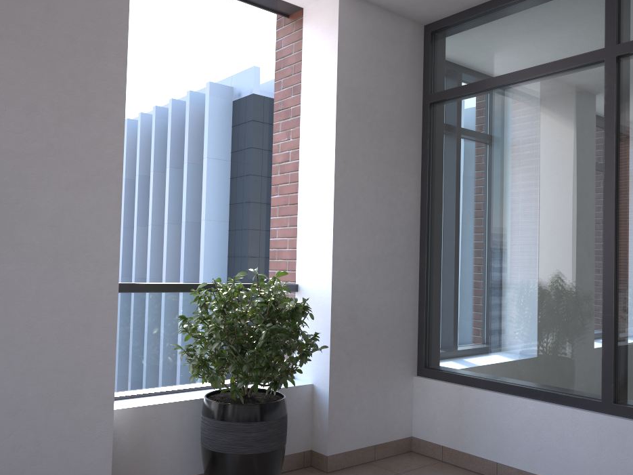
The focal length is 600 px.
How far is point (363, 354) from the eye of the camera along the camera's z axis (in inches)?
147

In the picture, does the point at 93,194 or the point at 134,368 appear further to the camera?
the point at 134,368

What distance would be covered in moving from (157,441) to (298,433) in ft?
3.01

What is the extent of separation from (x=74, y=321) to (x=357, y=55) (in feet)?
7.56

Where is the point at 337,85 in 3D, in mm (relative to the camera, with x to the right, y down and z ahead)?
(127, -922, 3649)

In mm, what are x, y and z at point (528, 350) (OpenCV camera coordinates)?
(1222, 652, 3460)

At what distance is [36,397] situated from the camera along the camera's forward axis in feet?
8.25

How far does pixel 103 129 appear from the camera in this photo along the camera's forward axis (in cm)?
273

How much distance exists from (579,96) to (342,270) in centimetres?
165

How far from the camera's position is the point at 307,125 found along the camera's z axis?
12.6 ft

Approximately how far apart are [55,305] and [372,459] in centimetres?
220

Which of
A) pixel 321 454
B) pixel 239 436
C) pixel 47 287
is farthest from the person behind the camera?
pixel 321 454

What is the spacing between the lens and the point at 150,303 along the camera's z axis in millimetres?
3215

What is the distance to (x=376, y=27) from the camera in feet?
12.7

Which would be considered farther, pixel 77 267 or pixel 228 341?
pixel 228 341

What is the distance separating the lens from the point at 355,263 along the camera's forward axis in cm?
371

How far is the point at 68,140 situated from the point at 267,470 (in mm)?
1786

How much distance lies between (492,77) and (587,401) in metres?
1.96

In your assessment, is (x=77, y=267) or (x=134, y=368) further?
(x=134, y=368)

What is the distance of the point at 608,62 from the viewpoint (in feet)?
10.4

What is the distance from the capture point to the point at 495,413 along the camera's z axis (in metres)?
3.53

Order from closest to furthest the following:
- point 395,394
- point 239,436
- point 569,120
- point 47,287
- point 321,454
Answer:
point 47,287, point 239,436, point 569,120, point 321,454, point 395,394

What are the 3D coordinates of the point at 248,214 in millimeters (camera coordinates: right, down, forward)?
(-7259, -2439, 63730)
